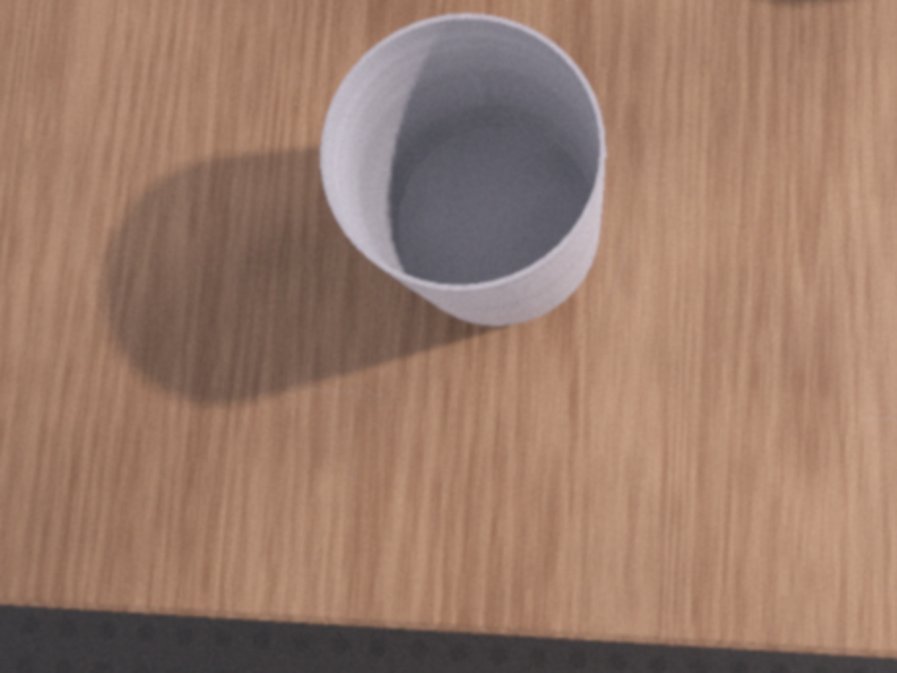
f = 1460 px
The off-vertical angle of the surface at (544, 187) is 90 deg.
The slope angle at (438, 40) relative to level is 87 deg.
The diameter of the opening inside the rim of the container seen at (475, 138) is 6 cm.
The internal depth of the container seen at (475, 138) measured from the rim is 7 cm.
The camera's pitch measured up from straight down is 12 deg.
